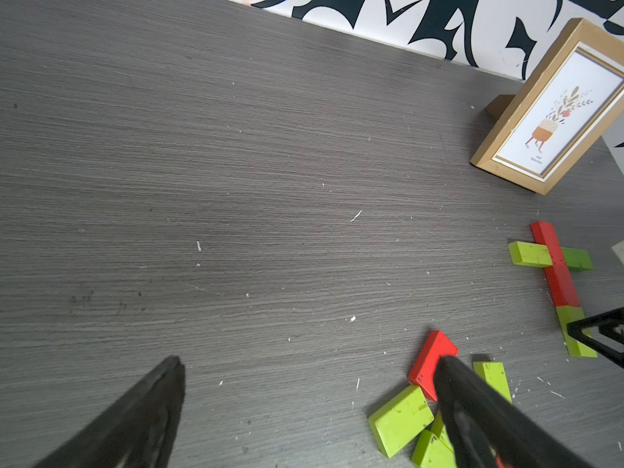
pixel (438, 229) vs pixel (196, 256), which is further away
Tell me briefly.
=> Of pixel (438, 229) and pixel (196, 256), the more distant from the viewpoint is pixel (438, 229).
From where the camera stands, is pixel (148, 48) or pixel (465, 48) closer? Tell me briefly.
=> Depth-wise, of pixel (148, 48) and pixel (465, 48), the nearer is pixel (148, 48).
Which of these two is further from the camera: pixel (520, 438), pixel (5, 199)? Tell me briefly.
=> Seen from the camera, of pixel (520, 438) and pixel (5, 199) the further one is pixel (5, 199).
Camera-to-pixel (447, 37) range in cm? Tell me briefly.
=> The distance from the camera to pixel (447, 37) is 52.7 cm.
